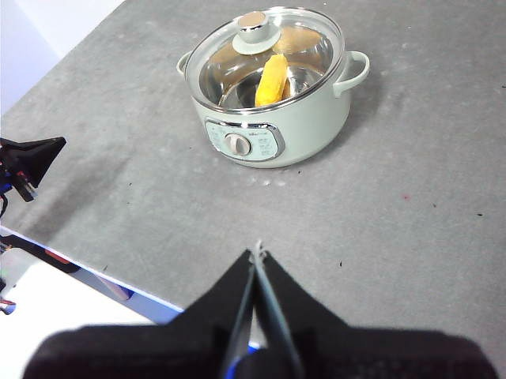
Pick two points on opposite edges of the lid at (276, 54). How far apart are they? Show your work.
Real size: about 23.2 cm
Edge pixels: (190, 89), (339, 29)
Size in pixels = sqrt((339 - 190)^2 + (89 - 29)^2) = 161 px
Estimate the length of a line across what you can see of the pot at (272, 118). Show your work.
Real size: about 23.7 cm
Edge pixels: (200, 121), (352, 50)
Size in pixels = sqrt((352 - 200)^2 + (121 - 50)^2) = 168 px
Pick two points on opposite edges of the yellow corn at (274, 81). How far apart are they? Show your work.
Real size: about 3.7 cm
Edge pixels: (261, 78), (285, 84)
Size in pixels = sqrt((285 - 261)^2 + (84 - 78)^2) = 25 px
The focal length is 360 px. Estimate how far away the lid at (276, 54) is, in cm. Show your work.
Distance = focal length * real size / size in pixels = 360 * 23.2 / 161 = 51.9 cm
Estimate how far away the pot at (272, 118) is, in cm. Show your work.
Distance = focal length * real size / size in pixels = 360 * 23.7 / 168 = 50.8 cm
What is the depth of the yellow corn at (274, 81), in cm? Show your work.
Distance = focal length * real size / size in pixels = 360 * 3.7 / 25 = 53.3 cm
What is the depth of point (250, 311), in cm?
11.2
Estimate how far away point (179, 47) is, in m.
0.840
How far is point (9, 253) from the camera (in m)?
0.610
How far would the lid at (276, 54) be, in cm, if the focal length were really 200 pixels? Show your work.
Distance = focal length * real size / size in pixels = 200 * 23.2 / 161 = 28.8 cm
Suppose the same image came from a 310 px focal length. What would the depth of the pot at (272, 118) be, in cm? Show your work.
Distance = focal length * real size / size in pixels = 310 * 23.7 / 168 = 43.7 cm
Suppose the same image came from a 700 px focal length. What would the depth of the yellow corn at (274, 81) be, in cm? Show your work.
Distance = focal length * real size / size in pixels = 700 * 3.7 / 25 = 103.6 cm
